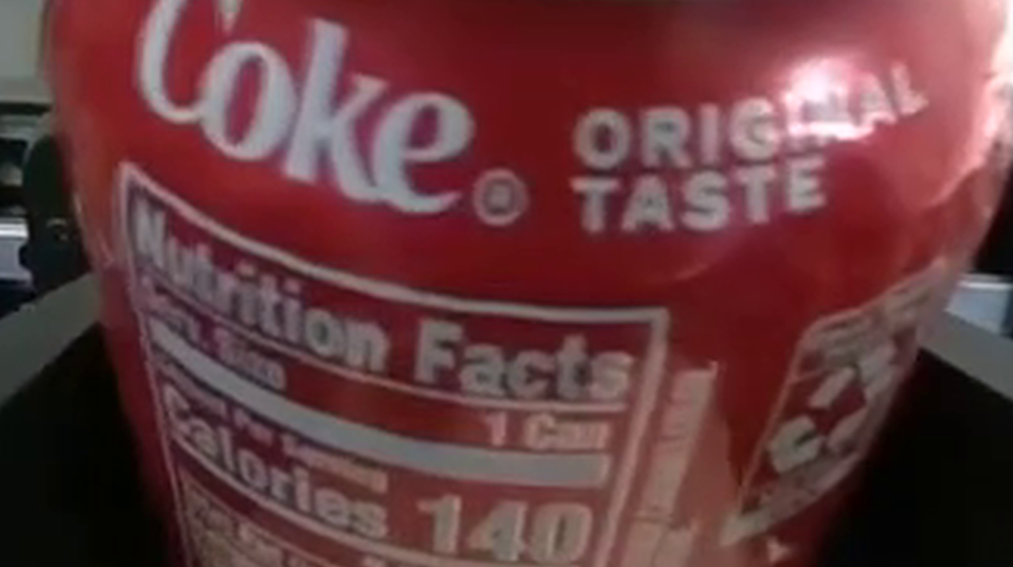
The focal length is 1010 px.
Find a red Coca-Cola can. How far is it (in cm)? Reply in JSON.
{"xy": [537, 45], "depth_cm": 5.2}
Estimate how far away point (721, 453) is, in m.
0.062
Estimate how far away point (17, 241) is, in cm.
15.1
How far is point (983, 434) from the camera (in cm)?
7.6
